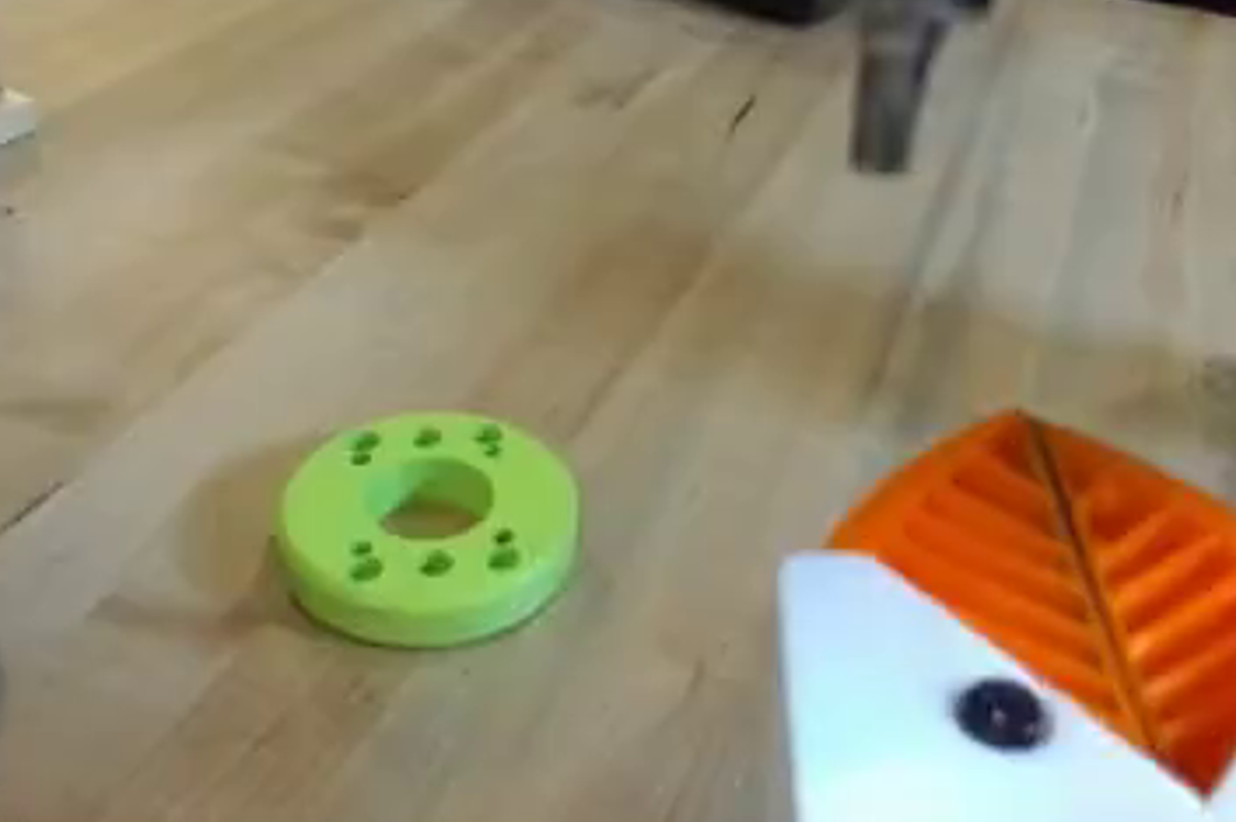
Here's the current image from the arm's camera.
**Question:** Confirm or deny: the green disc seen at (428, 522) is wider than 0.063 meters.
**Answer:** Yes.

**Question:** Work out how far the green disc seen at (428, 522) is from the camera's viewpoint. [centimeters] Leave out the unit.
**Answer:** 39.9

